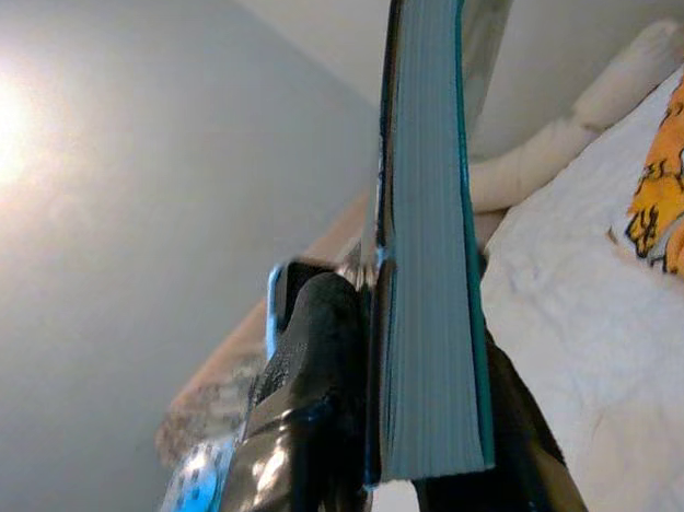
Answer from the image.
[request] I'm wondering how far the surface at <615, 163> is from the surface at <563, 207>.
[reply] Approx. 6.0 in
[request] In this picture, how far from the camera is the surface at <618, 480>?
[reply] Approx. 15.4 in
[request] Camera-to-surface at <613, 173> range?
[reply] Approx. 35.6 in
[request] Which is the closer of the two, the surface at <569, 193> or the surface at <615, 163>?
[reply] The surface at <615, 163>
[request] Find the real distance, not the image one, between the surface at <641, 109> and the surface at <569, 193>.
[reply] Approx. 9.4 in
